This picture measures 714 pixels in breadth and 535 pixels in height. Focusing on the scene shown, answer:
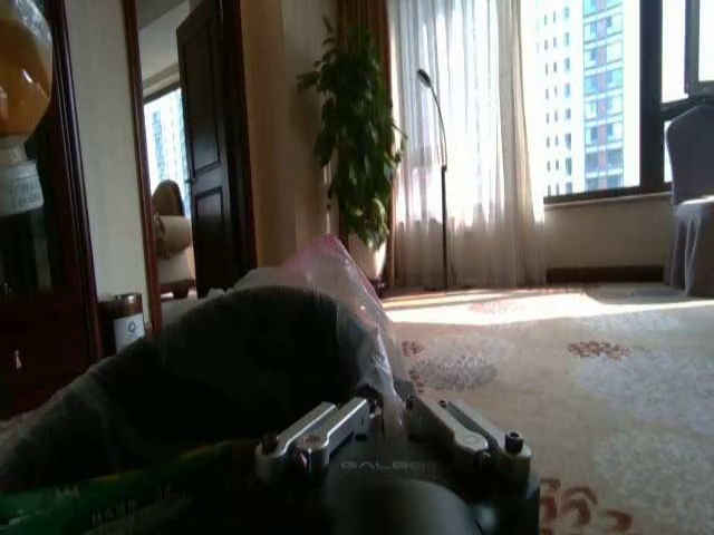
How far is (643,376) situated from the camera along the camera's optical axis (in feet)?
3.812

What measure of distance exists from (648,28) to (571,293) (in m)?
1.589

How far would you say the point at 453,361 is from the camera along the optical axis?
1.461 metres

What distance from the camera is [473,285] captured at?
313.9cm

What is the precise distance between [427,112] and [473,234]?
934 millimetres

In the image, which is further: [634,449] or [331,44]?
[331,44]

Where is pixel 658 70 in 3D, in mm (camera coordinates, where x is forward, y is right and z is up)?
(2605, 2172, 1112)

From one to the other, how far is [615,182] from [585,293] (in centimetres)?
85.4

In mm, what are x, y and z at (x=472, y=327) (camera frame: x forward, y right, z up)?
(1912, 596, -206)

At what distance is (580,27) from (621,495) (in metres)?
3.020

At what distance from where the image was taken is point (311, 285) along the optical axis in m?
0.240

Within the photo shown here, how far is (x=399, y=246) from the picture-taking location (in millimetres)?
3505

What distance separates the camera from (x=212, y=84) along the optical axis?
9.990 feet

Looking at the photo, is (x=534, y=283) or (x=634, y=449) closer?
(x=634, y=449)

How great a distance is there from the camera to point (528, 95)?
2.859 meters

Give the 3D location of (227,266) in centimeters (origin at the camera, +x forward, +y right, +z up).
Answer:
(312.6, -113.9, 5.2)

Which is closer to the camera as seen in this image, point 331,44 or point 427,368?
point 427,368

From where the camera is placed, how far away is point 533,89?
2.889 metres

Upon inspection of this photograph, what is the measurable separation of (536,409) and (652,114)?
8.473 ft

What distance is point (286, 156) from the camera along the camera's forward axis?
9.504ft

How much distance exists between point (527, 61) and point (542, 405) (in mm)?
2493

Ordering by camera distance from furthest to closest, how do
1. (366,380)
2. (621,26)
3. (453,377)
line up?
(621,26)
(453,377)
(366,380)

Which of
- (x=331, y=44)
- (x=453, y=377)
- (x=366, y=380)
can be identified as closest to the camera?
(x=366, y=380)
